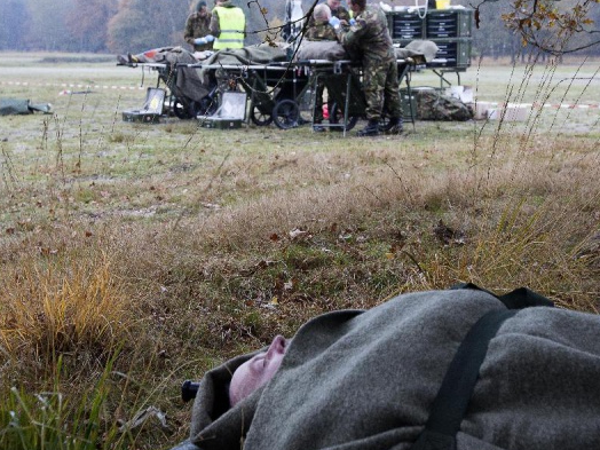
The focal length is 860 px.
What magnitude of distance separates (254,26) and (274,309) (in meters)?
30.6

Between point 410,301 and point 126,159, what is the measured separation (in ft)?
29.0

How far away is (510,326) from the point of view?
79.6 inches

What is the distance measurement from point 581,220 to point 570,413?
154 inches

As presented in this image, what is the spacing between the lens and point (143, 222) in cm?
708

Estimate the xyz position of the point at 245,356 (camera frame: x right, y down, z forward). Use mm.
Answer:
(-166, 401, 2613)

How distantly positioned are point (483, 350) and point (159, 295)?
2707 mm

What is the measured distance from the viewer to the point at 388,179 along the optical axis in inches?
308

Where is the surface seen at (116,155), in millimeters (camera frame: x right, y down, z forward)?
(-2535, -964, 11773)

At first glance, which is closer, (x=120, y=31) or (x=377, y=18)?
(x=377, y=18)

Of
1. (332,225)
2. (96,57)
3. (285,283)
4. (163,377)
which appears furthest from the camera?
(96,57)

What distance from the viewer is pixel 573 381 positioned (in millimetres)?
1845

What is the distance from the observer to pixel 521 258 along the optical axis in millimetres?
4341

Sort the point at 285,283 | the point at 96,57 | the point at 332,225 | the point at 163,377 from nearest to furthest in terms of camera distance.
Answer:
the point at 163,377 → the point at 285,283 → the point at 332,225 → the point at 96,57

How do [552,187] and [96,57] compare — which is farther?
[96,57]

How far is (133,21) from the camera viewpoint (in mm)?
76435

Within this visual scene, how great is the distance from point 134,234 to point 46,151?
6405 millimetres

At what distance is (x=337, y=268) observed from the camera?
507 cm

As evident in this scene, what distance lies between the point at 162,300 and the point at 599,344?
280 cm

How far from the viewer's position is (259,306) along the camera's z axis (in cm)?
454

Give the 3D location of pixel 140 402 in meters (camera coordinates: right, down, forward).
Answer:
(-0.64, 0.71, 3.40)

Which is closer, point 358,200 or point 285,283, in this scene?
point 285,283

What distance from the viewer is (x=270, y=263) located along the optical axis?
517cm
